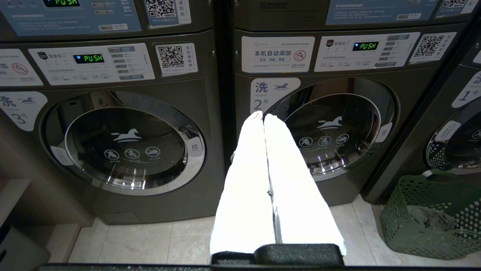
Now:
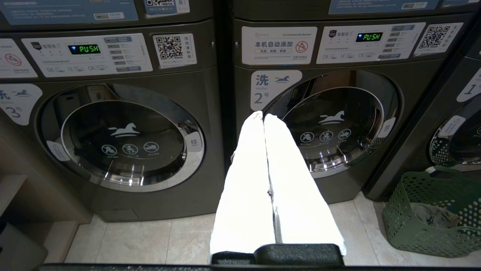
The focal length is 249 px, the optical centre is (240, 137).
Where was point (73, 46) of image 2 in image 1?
[78, 56]
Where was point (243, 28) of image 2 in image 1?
[243, 37]
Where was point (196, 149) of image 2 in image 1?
[197, 153]
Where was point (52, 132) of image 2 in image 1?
[55, 136]
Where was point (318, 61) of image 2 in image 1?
[316, 69]
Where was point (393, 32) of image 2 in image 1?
[389, 42]
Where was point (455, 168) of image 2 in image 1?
[451, 172]
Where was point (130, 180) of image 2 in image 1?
[132, 183]
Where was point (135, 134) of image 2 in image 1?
[137, 139]
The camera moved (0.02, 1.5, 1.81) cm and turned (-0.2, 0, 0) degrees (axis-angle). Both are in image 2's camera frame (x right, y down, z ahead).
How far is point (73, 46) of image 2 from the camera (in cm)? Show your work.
In image 1: (78, 56)
Lens distortion: small
With the camera's turn undone = (78, 56) rotated by (0.2, 0, 0) degrees = (78, 55)
Shift in y = 55 − 46 = 9 px, too small to triangulate
Estimated depth ≈ 60.2 cm
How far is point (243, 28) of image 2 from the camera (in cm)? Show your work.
In image 1: (243, 37)
Lens distortion: small
With the camera's turn undone = (243, 37) rotated by (0.2, 0, 0) degrees = (243, 36)
Shift in y = 36 − 28 = 8 px, too small to triangulate
Estimated depth ≈ 62.5 cm
